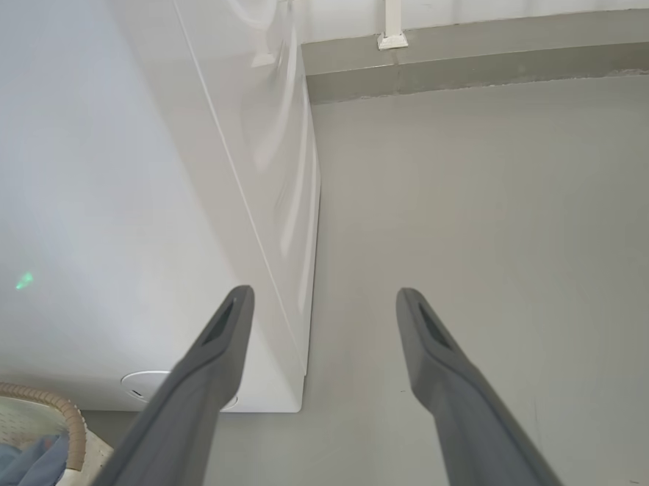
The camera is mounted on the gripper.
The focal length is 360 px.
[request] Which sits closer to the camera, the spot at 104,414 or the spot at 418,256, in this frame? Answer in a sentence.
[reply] In the depth comparison of the spot at 104,414 and the spot at 418,256, the closer one is the spot at 104,414.
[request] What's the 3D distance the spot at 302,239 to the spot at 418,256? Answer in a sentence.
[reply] As the crow flies, the spot at 302,239 to the spot at 418,256 is 18.7 centimetres.
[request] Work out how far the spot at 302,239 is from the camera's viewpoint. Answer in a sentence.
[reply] Relative to the camera, the spot at 302,239 sits at a depth of 41.4 centimetres.
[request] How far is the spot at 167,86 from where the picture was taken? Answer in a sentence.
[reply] From the viewpoint of this photo, the spot at 167,86 is 13.4 centimetres away.
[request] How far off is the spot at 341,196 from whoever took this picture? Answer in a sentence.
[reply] The depth of the spot at 341,196 is 62.7 centimetres.
